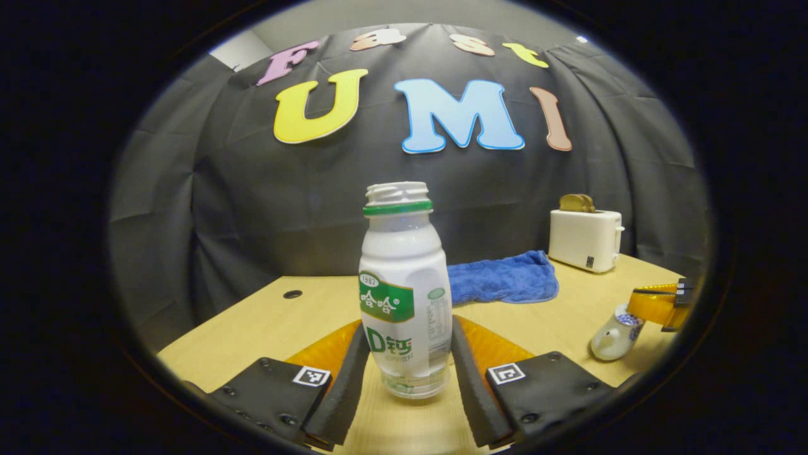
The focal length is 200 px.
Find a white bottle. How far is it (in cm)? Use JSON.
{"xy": [405, 292], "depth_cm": 9.2}
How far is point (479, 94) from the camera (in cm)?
47.1
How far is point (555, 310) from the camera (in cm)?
27.0
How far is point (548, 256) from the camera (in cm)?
55.6
